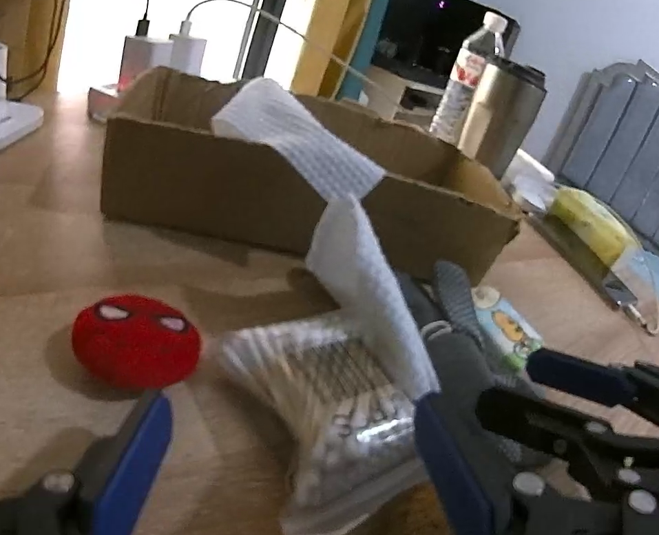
[INFO] point (96,68) camera range: 64.3 in
[INFO] point-to-point distance point (222,392)–point (407,75): 56.0 in
[INFO] larger camera distance point (466,374) or point (507,279): point (507,279)
[INFO] nearer to lens (point (158,524) / point (222,392)): point (158,524)
[INFO] point (523,20) depth from viewpoint: 68.7 in
[INFO] point (407,75) depth from viewpoint: 53.1 in
